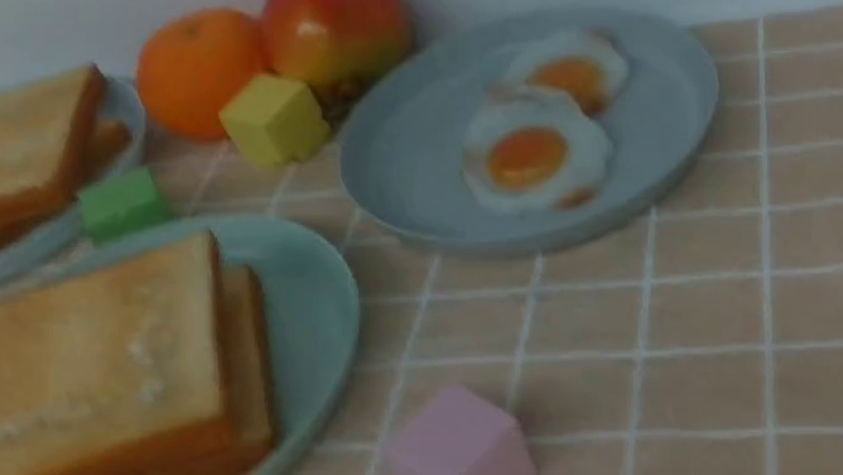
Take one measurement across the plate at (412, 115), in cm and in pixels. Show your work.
Physical size ≈ 18.3 cm
Edges: (342, 179), (718, 90)
Apparent size = √((718 - 342)² + (179 - 90)²) = 386 px
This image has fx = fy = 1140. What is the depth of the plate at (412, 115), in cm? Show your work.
Distance = focal length · physical size / apparent size = 1140 · 18.3 / 386 = 54.0 cm
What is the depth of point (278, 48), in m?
0.59
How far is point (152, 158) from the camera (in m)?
0.63
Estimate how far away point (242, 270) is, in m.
0.50
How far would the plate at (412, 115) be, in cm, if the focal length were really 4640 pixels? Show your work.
Distance = focal length · physical size / apparent size = 4640 · 18.3 / 386 = 220.0 cm
